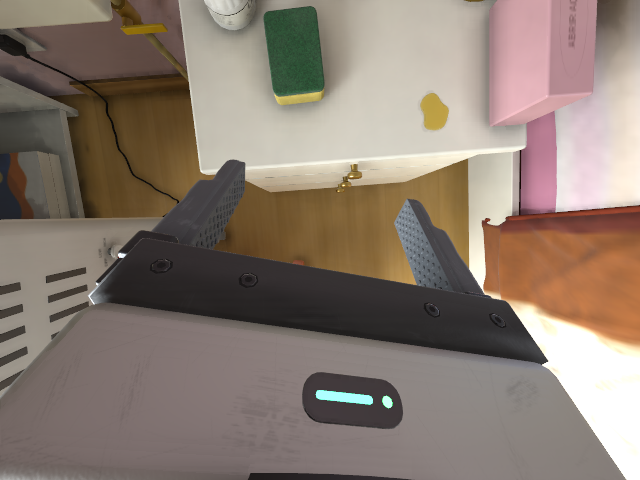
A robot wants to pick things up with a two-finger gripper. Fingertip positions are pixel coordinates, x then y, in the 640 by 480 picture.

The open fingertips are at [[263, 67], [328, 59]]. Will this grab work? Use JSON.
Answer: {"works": true}

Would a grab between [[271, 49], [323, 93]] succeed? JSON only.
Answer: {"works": false, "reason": "too_narrow"}

